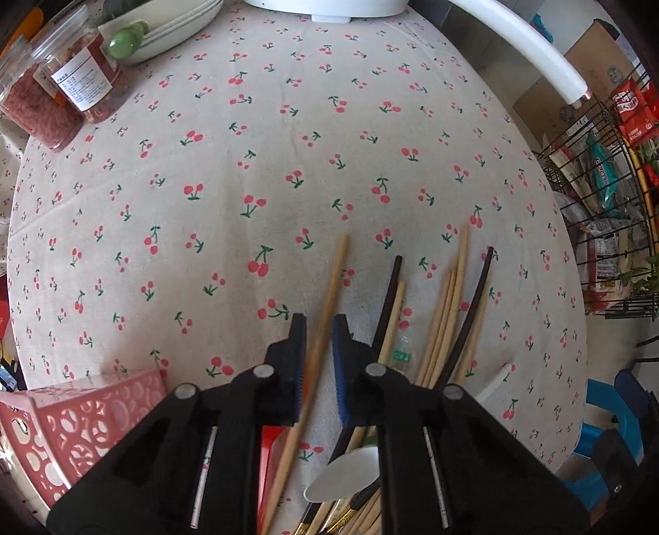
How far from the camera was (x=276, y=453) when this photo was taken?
0.117m

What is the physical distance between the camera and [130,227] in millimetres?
135

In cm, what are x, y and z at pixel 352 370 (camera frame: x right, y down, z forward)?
(1.2, 3.9, 8.1)

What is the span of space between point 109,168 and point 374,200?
203 millimetres

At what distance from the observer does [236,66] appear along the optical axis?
163 millimetres

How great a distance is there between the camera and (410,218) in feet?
0.494

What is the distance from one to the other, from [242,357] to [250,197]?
9.3 centimetres

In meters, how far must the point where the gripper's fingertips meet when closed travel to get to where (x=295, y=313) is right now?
0.016

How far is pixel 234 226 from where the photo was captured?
14.2 centimetres

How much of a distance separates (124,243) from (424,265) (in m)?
0.195

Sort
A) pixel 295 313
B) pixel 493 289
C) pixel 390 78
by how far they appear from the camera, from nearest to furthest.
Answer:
pixel 295 313 → pixel 493 289 → pixel 390 78

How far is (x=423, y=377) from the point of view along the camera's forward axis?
0.131 m

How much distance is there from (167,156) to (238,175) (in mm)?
60

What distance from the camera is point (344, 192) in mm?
150

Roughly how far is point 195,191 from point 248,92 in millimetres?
90

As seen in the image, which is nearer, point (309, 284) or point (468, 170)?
point (309, 284)

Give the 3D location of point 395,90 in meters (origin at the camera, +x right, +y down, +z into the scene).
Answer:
(0.064, -0.140, 0.170)

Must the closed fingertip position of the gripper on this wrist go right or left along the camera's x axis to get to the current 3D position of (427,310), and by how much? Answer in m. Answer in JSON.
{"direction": "right", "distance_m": 0.066}

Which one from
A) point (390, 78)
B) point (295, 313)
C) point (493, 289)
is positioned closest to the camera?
point (295, 313)

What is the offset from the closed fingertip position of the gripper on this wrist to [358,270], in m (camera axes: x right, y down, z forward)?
(0.023, -0.028, 0.012)

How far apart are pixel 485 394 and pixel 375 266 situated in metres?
0.126

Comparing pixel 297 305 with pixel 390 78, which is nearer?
pixel 297 305

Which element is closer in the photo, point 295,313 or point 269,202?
point 295,313

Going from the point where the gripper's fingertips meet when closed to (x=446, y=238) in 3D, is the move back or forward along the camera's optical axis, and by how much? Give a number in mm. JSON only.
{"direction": "forward", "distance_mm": 20}

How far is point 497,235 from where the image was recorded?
15.4 centimetres

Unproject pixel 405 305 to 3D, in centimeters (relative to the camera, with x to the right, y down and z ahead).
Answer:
(5.1, 2.8, 14.0)

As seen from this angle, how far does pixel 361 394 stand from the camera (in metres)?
0.074
